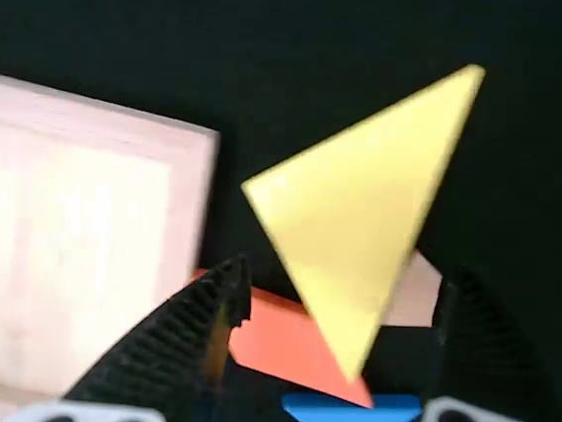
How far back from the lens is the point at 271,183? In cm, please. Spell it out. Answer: thirteen centimetres
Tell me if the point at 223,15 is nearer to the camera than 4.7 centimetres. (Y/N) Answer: N
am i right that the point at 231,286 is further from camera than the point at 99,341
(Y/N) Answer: N
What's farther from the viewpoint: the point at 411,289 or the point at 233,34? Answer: the point at 411,289
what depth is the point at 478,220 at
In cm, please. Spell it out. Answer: fourteen centimetres
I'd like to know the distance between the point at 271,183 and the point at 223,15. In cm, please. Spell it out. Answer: five centimetres
